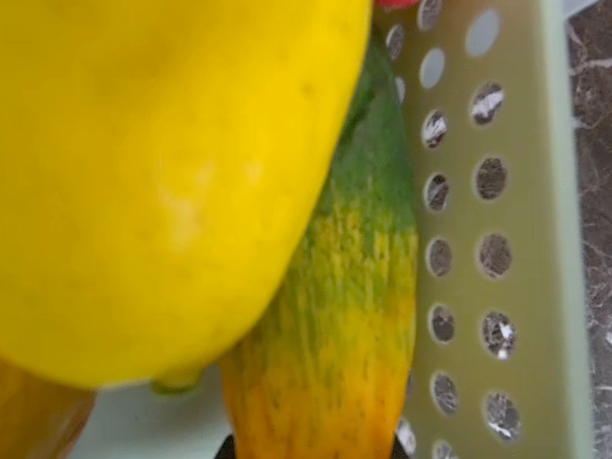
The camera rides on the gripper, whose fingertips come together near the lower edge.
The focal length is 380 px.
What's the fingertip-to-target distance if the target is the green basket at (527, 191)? 7.5 centimetres.
